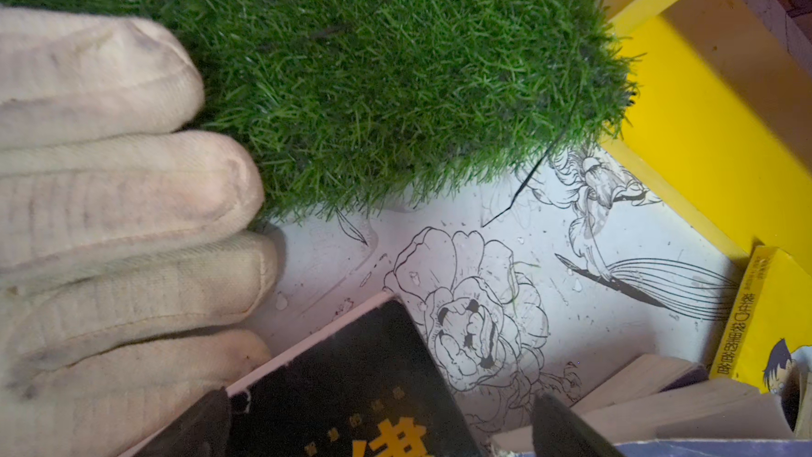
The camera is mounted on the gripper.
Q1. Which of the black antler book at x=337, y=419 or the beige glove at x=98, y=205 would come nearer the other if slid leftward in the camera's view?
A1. the black antler book

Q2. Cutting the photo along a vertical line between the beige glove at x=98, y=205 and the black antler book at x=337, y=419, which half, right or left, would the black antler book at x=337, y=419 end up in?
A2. right

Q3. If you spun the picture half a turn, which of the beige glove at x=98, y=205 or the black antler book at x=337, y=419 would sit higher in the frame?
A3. the black antler book

